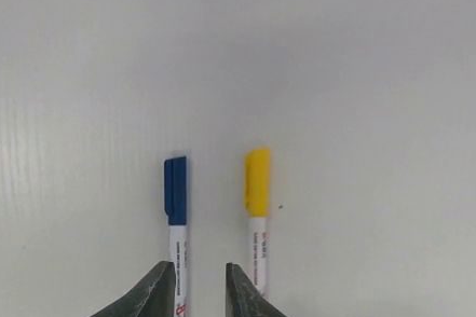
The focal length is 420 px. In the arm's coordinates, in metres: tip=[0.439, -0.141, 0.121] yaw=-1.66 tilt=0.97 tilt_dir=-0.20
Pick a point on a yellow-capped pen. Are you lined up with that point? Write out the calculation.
Yellow-capped pen: pixel (257, 159)
Where the gripper would land if lowered vertically: (196, 269)
Offset right in the image ~ 0.035 m
Offset up in the image ~ 0.064 m
Image right, in the arm's axes = (cos(yaw), sin(yaw)) = (cos(-1.66), sin(-1.66)) = (-0.089, -0.996)
Image up, in the arm's axes = (-sin(yaw), cos(yaw)) = (0.996, -0.089)
Move = offset right * image right + offset up * image up = 0.035 * (-0.089, -0.996) + 0.064 * (0.996, -0.089) = (0.061, -0.041) m
Goal = tip + move = (0.439, -0.141) + (0.061, -0.041) = (0.500, -0.182) m
Distance to move = sqrt(0.061**2 + (-0.041)**2) = 0.073 m
Lined up (within 0.02 m)? 0.073 >= 0.02, so no
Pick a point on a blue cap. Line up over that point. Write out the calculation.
Blue cap: pixel (176, 165)
Where the gripper would land if lowered vertically: (196, 269)
Offset right in the image ~ -0.012 m
Offset up in the image ~ 0.059 m
Image right, in the arm's axes = (cos(yaw), sin(yaw)) = (cos(-1.66), sin(-1.66)) = (-0.089, -0.996)
Image up, in the arm's axes = (-sin(yaw), cos(yaw)) = (0.996, -0.089)
Move = offset right * image right + offset up * image up = -0.012 * (-0.089, -0.996) + 0.059 * (0.996, -0.089) = (0.060, 0.007) m
Goal = tip + move = (0.439, -0.141) + (0.060, 0.007) = (0.499, -0.134) m
Distance to move = sqrt(0.060**2 + 0.007**2) = 0.060 m
Lined up before the move (within 0.02 m)? 0.060 >= 0.02, so no
